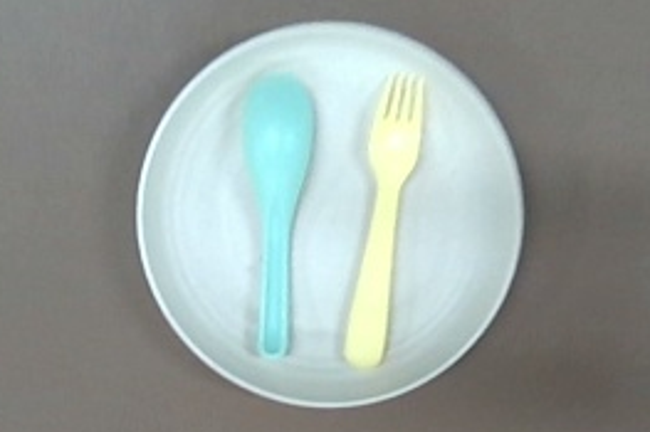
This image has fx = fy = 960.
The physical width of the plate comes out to 19.8 cm.
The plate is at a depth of 51.3 cm.
